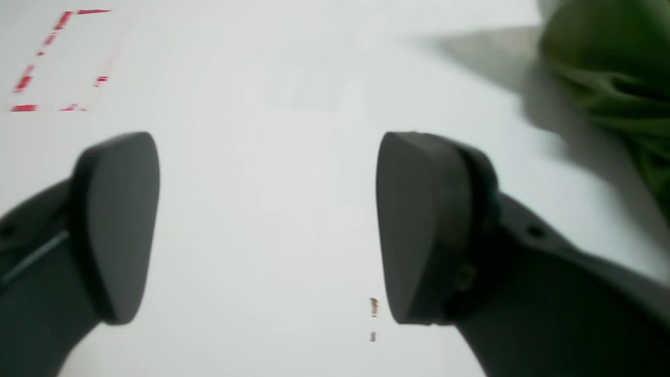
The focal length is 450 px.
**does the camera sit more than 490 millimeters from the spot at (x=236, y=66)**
No

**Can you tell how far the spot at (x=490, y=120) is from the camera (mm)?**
~317 millimeters

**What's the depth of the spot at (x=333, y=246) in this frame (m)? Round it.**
~0.26 meters

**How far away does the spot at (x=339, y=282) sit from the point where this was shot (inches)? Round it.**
~10 inches

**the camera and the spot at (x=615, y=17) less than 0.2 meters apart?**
No

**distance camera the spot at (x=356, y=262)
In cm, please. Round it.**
~25 centimeters

